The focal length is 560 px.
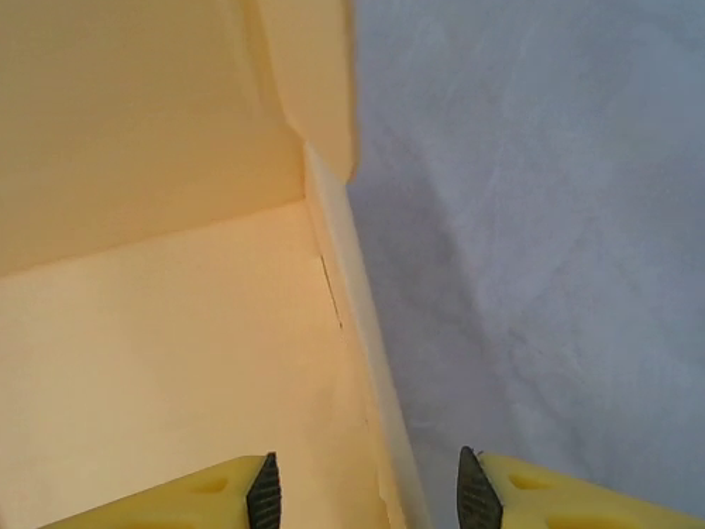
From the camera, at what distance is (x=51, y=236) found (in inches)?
5.22

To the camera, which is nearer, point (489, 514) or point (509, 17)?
point (489, 514)

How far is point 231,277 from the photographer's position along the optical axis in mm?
148

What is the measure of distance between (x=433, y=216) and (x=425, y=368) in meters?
0.042

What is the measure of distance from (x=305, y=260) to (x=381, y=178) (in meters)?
0.031

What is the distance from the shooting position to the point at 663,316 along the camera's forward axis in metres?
0.151

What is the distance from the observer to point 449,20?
164 millimetres

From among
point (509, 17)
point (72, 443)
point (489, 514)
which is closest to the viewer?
point (489, 514)

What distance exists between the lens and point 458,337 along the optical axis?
148mm

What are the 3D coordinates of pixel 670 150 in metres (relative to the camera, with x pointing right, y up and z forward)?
(0.093, 0.033, 0.159)

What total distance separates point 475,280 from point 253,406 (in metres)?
0.068

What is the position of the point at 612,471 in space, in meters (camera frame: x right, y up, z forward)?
(0.069, -0.055, 0.144)

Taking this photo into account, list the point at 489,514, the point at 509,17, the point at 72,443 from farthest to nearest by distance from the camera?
1. the point at 509,17
2. the point at 72,443
3. the point at 489,514

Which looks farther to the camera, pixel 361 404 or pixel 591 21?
pixel 591 21

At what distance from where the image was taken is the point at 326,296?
148 mm

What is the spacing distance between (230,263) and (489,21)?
0.339 feet

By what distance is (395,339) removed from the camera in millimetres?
147

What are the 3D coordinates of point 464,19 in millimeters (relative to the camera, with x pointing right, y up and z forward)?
(33, 72, 164)

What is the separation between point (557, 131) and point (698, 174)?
0.043 metres

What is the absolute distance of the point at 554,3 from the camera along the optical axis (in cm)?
16.6

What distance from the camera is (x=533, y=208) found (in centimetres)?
15.5
